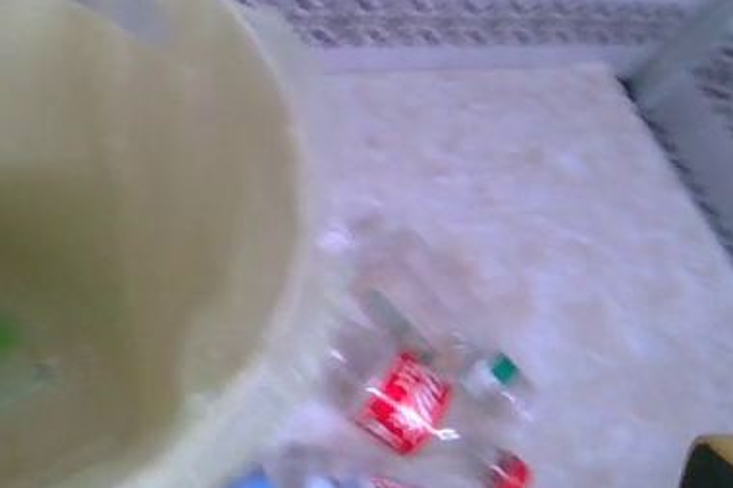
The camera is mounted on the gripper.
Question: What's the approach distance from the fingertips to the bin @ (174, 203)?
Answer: 25.6 centimeters

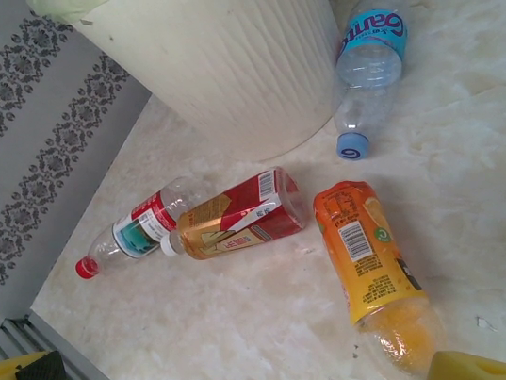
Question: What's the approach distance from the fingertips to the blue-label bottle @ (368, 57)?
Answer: 36.6 centimeters

